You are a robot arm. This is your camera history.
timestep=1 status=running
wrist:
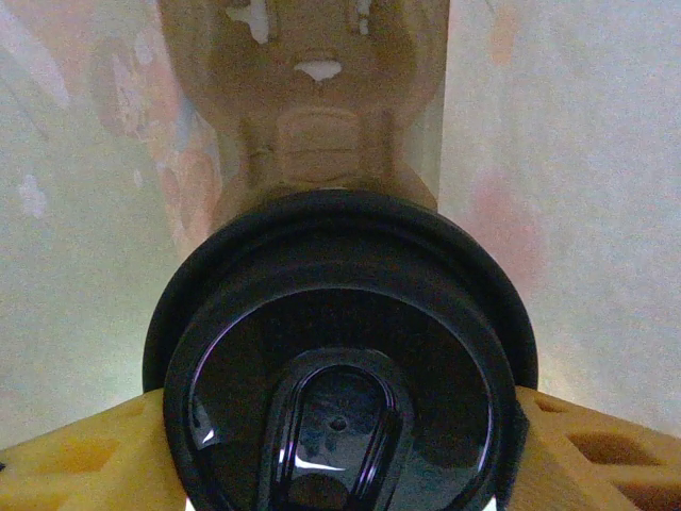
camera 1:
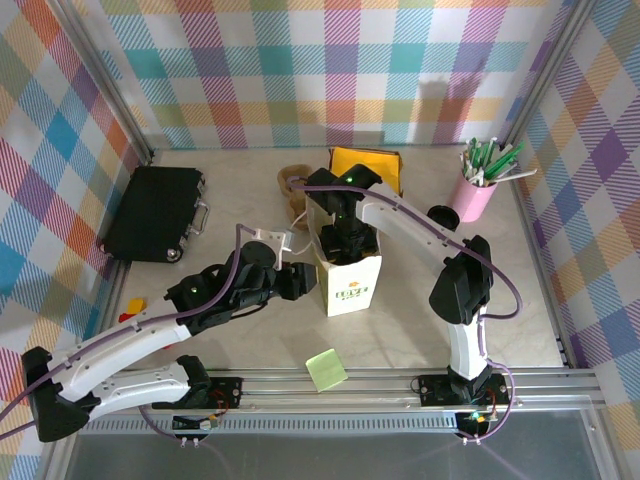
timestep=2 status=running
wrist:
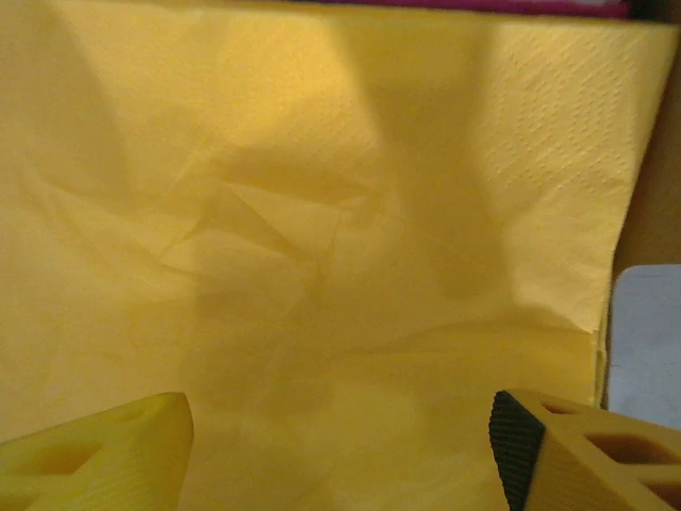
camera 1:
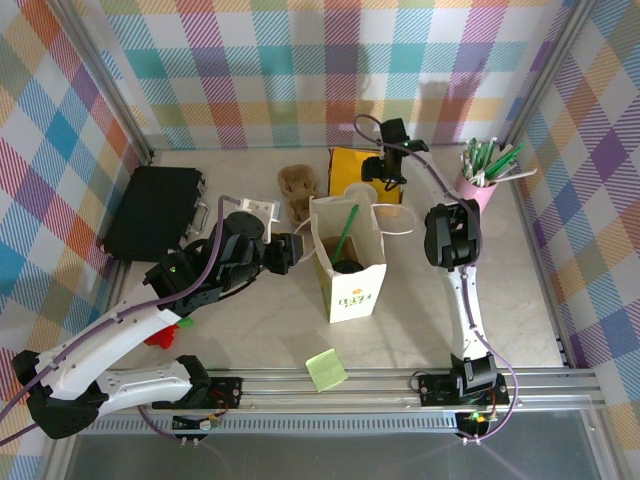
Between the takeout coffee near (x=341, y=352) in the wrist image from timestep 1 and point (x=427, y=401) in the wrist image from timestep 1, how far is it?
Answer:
1.9 cm.
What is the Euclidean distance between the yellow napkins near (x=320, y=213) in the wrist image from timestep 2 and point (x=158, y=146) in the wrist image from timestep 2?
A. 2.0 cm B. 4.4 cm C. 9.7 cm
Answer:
B. 4.4 cm
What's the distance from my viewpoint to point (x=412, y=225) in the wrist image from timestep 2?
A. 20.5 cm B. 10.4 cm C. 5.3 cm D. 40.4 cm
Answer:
B. 10.4 cm
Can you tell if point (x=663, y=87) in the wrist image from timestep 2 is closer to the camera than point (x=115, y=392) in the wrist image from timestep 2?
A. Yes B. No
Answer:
A. Yes
